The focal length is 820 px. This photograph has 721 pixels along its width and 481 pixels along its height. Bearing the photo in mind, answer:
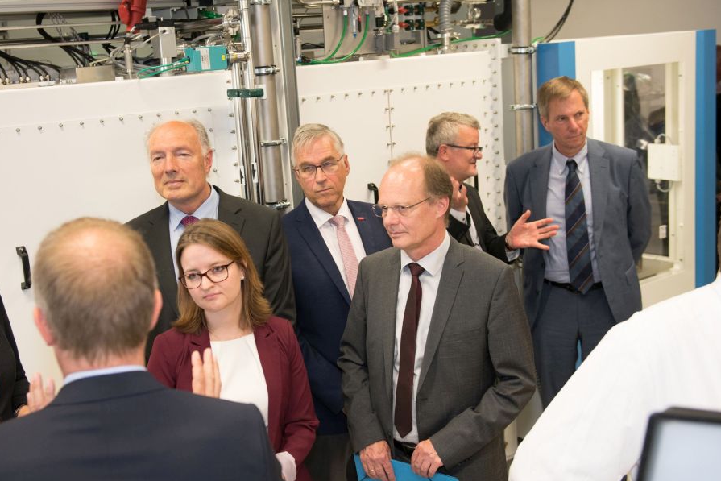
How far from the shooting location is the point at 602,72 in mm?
4056

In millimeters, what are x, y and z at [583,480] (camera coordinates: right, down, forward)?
(329, 355, 1242)

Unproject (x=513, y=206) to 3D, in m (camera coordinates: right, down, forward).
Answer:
(0.62, -0.14, 3.38)

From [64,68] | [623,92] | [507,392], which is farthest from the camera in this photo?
[623,92]

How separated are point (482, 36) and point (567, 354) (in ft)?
5.70

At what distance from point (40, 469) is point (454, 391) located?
1.28 meters

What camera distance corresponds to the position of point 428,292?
2178mm

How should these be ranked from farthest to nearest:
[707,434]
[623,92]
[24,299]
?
[623,92] → [24,299] → [707,434]

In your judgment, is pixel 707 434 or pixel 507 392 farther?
pixel 507 392

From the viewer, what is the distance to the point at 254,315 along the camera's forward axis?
2067 mm

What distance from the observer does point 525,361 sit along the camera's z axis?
2.10 meters

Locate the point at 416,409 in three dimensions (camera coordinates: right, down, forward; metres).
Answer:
(0.14, 0.44, 2.15)

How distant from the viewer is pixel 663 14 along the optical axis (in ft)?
22.5

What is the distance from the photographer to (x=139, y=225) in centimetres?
246

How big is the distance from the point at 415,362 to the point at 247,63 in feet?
4.62

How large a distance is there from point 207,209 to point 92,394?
4.78 feet

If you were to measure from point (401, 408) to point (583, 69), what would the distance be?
2309 millimetres

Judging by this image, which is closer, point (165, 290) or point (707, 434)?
point (707, 434)

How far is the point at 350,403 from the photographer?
2.25 metres

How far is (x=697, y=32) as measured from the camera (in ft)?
14.2

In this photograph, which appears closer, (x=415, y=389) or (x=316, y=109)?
(x=415, y=389)

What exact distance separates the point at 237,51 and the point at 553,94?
1194 mm

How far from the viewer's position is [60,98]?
2614 mm
